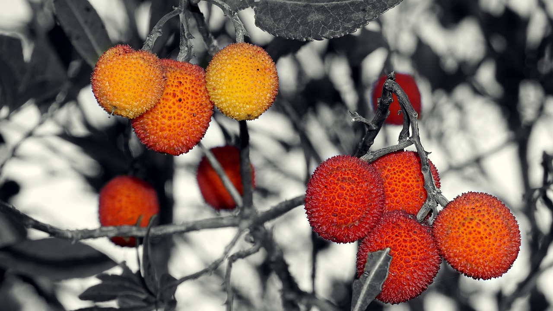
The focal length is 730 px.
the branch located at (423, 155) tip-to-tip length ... 4 centimeters
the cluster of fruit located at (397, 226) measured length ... 5 centimeters
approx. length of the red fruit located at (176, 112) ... 2 centimeters
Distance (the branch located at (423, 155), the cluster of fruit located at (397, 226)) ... 2 centimeters
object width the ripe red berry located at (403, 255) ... 2 centimeters
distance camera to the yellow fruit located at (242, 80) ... 18 centimeters
